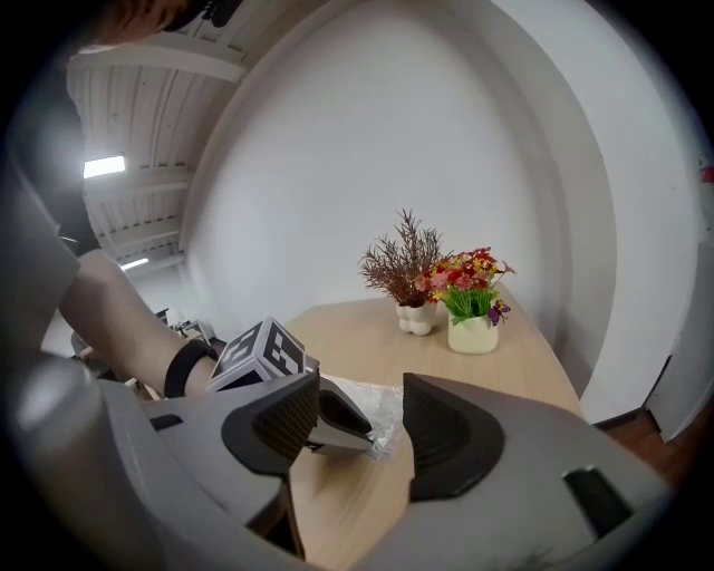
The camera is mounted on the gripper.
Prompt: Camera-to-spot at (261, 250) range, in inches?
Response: 47.4 inches

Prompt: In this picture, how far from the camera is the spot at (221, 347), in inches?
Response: 111.3 inches

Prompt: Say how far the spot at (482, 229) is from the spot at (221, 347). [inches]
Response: 170.3 inches

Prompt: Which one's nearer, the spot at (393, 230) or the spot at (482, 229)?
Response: the spot at (482, 229)

